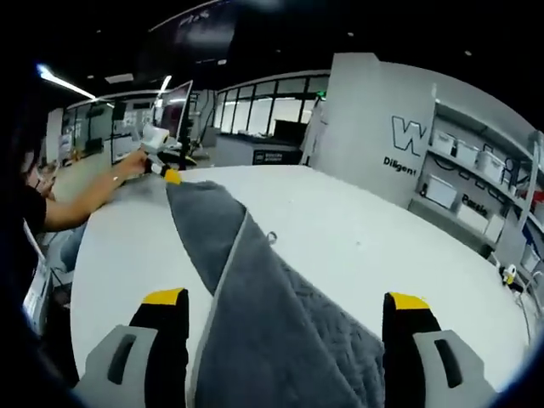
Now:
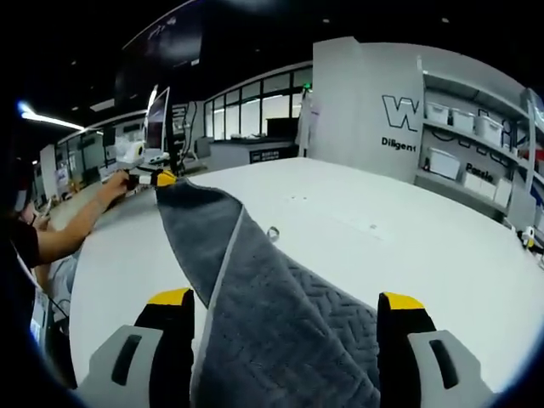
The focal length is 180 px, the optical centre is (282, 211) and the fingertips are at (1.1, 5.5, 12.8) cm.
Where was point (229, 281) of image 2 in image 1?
[233, 274]
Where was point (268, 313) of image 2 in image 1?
[264, 312]
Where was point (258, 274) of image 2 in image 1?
[258, 273]
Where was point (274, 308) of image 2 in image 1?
[270, 308]
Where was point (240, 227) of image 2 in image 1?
[244, 229]
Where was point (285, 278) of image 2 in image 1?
[280, 278]
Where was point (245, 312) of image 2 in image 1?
[245, 303]
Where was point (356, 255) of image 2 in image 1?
[343, 267]
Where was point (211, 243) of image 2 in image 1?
[217, 237]
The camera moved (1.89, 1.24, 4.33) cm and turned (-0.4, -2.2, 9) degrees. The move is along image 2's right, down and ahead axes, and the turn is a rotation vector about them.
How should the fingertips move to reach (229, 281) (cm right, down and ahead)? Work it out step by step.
In image 1: (233, 274)
Lens distortion: too large to triangulate
Depth ≈ 20.3 cm
Right of the camera ≈ -6.5 cm
Down from the camera ≈ 8.5 cm
Offset = (right, down, depth) - fingertips = (-6.5, 8.5, 20.3) - (1.1, 5.5, 12.8) = (-7.6, 3.0, 7.5) cm
Between the fingers? no
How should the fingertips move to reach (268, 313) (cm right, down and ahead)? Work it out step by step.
In image 1: (264, 312)
Lens distortion: significant, but it mostly cancels in the depth
Corrected for the turn = (264, 312) rotated by (0.4, 2.2, -9) degrees = (287, 311)
Shift in x = 287 - 268 = 19 px
Pixels from centre = 287 - 282 = 5 px
Depth = (focal length · move right - pixels from centre · move ahead) / shift = (180 · 1.89 - 5 · 4.33) / 19 = (340.2 - 21.65) / 19 = 318.55 / 19 = 16.8 cm
Right of the camera ≈ -1.5 cm
Down from the camera ≈ 10.7 cm
Offset = (right, down, depth) - fingertips = (-1.5, 10.7, 16.8) - (1.1, 5.5, 12.8) = (-2.6, 5.2, 4.0) cm
Between the fingers? no
